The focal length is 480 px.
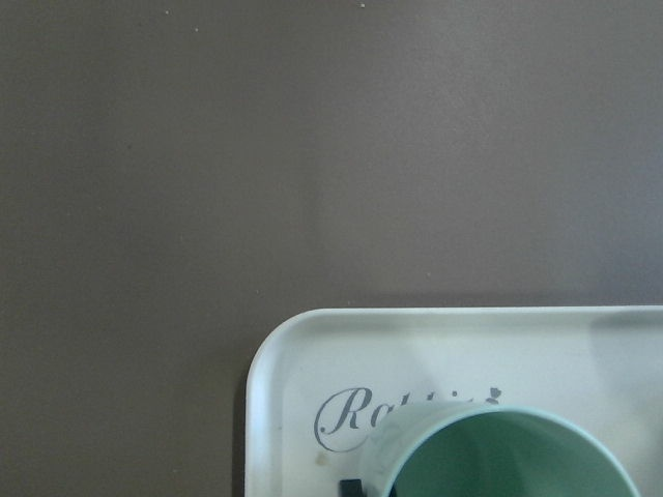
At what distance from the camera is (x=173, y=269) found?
0.728 feet

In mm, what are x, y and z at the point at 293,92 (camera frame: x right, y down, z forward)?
(-19, -80, 242)

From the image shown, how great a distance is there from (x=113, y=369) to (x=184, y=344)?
0.106 ft

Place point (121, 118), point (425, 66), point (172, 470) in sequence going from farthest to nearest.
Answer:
point (425, 66) > point (121, 118) > point (172, 470)

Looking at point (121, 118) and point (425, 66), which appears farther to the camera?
point (425, 66)

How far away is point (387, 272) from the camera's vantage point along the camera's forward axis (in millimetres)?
232

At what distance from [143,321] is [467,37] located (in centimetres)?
21.8

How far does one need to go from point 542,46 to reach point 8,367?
30.5 centimetres

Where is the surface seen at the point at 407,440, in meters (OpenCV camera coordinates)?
(0.030, 0.075, 0.191)

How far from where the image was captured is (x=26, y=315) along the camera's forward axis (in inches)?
8.37

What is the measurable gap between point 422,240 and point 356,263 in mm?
34

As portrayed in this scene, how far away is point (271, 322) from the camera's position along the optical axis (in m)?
0.223

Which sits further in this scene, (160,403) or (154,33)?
(154,33)

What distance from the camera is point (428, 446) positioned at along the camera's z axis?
0.213 m

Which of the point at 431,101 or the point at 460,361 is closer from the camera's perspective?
the point at 460,361

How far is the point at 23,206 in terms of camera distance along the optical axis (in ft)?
0.721

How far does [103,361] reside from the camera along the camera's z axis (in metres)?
0.213

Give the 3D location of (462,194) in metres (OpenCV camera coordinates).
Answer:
(0.065, -0.029, 0.242)

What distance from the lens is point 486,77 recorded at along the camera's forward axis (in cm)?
25.3

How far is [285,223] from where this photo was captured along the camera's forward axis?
23.1cm

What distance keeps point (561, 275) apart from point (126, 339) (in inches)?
8.24

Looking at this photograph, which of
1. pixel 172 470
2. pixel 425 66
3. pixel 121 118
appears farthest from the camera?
pixel 425 66

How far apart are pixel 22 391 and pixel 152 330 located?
6.0cm
